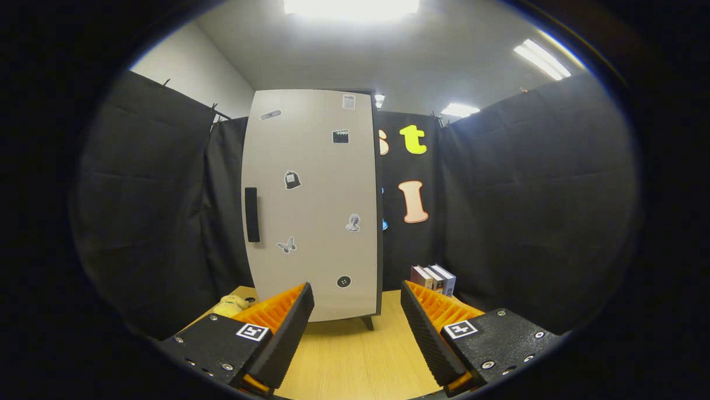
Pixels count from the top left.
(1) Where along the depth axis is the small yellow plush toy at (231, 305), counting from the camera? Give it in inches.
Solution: 20.7 inches
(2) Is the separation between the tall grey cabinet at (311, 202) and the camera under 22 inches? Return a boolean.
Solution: true
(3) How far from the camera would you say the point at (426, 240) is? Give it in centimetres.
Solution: 117.4 centimetres
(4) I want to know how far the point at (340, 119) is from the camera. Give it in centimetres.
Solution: 42.3 centimetres
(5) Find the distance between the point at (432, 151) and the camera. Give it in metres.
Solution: 1.283 metres
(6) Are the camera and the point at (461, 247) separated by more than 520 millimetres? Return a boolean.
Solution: true
